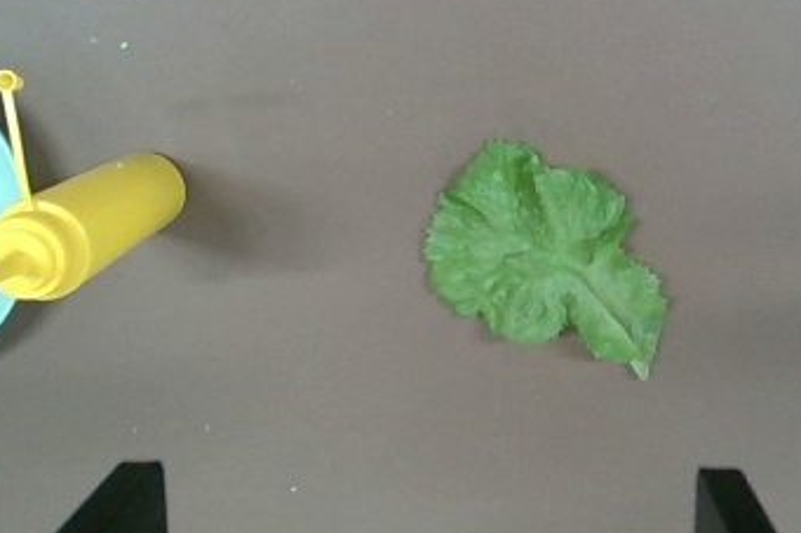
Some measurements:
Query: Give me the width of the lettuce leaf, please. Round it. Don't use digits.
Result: Fourteen centimetres
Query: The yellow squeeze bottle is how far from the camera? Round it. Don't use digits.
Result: Forty-one centimetres
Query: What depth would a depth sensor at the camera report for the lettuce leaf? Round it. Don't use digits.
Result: Fifty-four centimetres
